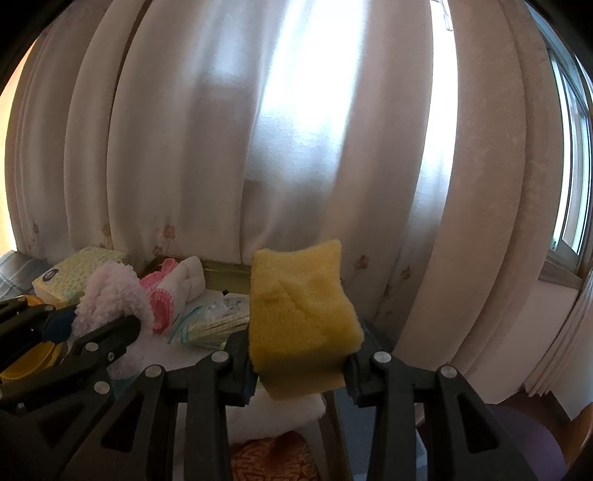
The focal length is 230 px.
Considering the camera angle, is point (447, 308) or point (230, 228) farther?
point (230, 228)

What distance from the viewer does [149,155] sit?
0.198 meters

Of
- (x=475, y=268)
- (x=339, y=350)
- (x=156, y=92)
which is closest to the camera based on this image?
(x=339, y=350)

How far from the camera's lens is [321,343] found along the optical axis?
7.3cm

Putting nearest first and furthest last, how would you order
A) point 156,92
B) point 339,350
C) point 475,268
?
point 339,350 < point 475,268 < point 156,92

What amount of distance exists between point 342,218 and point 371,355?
0.177 m

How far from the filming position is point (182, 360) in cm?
17.5

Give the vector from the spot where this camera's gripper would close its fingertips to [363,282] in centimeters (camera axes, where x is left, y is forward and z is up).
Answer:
(-7.8, 14.2, 0.2)

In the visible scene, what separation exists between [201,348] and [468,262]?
9.95 inches

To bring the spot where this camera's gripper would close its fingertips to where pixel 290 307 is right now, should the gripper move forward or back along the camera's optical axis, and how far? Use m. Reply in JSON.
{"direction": "back", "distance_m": 0.048}

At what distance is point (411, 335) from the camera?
201 millimetres

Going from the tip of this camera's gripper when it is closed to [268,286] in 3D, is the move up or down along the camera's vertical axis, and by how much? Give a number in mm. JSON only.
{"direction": "up", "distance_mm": 24}

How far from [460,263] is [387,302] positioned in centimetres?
15.6

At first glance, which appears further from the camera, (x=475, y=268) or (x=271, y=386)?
(x=475, y=268)

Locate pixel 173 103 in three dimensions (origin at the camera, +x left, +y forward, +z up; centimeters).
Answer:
(13.4, 17.4, 16.1)

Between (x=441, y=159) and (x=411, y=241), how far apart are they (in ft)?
0.358

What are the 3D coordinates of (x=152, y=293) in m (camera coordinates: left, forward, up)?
(0.141, 0.183, -0.037)

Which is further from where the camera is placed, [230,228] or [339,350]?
[230,228]

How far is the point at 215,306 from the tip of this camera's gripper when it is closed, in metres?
0.119

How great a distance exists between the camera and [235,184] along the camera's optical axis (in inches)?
8.75

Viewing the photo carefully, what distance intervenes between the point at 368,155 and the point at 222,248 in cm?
19.4

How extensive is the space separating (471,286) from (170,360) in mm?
271

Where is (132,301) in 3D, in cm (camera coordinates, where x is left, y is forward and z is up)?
(9.8, 10.5, -2.7)

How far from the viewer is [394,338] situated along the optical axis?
0.318 metres

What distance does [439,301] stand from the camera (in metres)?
0.173

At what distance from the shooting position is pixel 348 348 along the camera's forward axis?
0.076 meters

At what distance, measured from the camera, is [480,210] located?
13.1 cm
